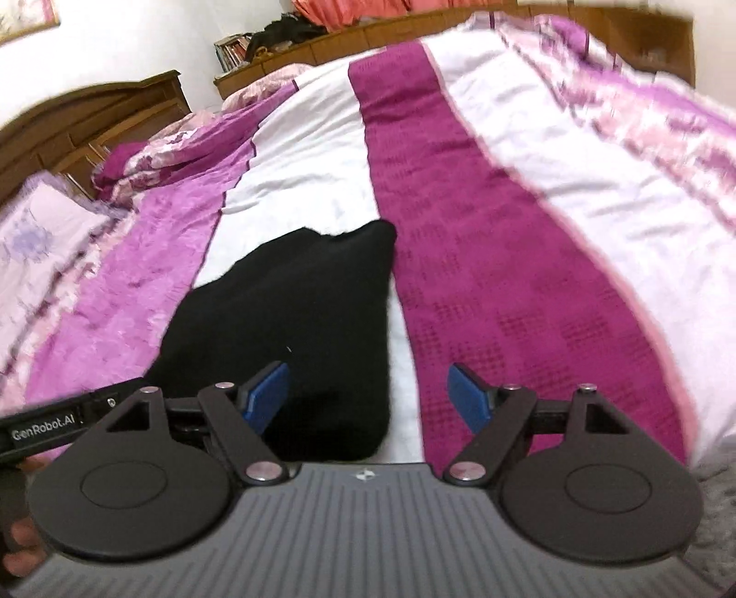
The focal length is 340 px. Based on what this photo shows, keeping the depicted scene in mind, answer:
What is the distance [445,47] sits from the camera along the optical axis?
2.234ft

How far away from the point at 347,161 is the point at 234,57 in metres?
2.624

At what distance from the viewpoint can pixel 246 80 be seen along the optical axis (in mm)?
2273

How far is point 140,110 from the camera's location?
57.11 inches

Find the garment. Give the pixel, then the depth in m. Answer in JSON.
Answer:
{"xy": [295, 322], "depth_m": 0.248}

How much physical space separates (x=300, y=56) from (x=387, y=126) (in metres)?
2.081

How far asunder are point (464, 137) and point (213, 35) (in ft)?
9.600

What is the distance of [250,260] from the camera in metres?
0.370

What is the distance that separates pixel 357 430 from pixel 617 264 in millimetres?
268

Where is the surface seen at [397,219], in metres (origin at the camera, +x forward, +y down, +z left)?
(0.426, -0.084, -0.038)

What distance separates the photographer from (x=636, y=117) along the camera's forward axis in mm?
454

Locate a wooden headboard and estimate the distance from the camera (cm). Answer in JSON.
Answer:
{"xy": [92, 124], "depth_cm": 113.4}

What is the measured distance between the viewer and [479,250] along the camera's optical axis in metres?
0.340

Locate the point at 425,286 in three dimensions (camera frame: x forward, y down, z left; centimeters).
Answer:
(32.3, -0.1, -5.5)

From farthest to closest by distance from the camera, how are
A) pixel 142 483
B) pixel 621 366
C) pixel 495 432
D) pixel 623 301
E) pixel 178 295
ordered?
pixel 178 295 → pixel 623 301 → pixel 621 366 → pixel 495 432 → pixel 142 483

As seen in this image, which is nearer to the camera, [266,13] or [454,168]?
[454,168]

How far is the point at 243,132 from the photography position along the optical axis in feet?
2.844

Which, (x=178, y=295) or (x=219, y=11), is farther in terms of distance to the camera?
(x=219, y=11)

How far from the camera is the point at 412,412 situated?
9.26 inches
